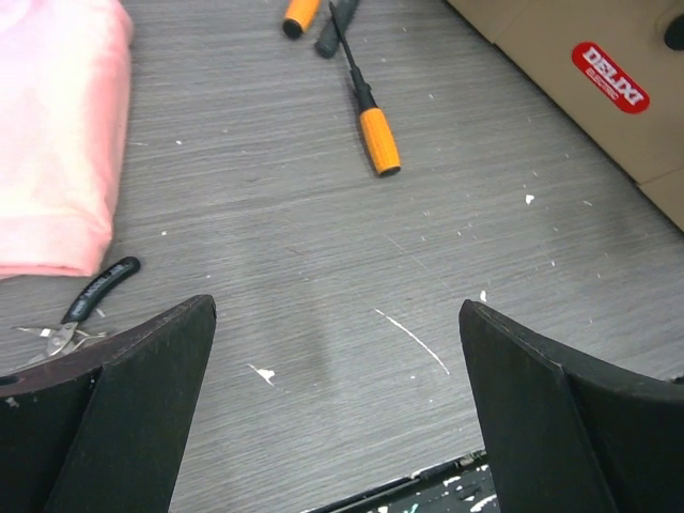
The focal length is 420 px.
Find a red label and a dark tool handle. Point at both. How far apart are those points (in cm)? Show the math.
Red label: pixel (616, 84), depth: about 34.6 cm
Dark tool handle: pixel (126, 266), depth: about 28.4 cm
Difference in the image plane: about 40.5 cm
Depth difference = 34.6 - 28.4 = 6.2 cm
Straight-line distance = sqrt(difference in the image plane^2 + depth difference^2) = sqrt(40.5^2 + 6.2^2) = 41.0 cm
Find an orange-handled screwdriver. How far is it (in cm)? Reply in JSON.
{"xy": [293, 26], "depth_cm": 34.7}
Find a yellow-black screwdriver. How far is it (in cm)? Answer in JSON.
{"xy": [378, 138], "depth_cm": 33.9}
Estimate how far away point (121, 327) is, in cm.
28.6
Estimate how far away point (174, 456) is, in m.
0.115
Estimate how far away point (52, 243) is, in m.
0.254
